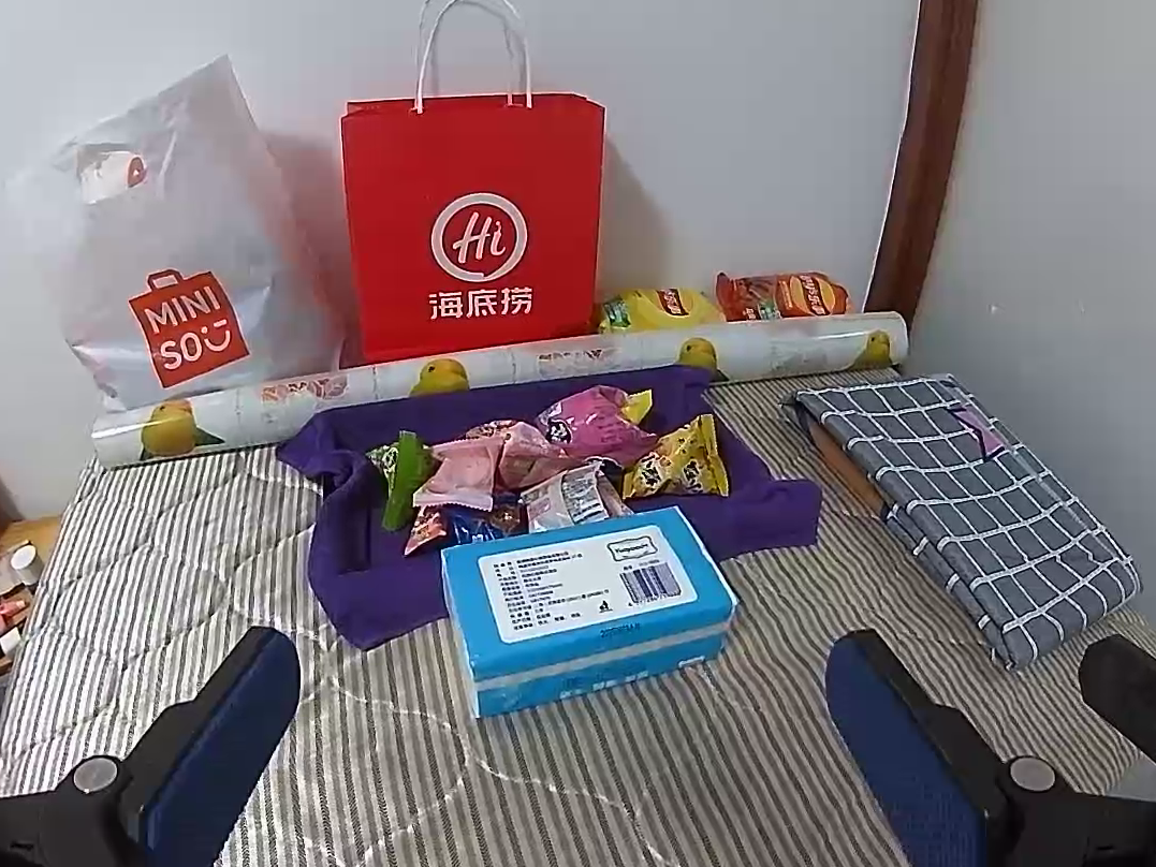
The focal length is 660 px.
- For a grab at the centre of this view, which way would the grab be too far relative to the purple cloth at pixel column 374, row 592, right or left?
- right
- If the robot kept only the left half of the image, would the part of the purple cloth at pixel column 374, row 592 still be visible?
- yes
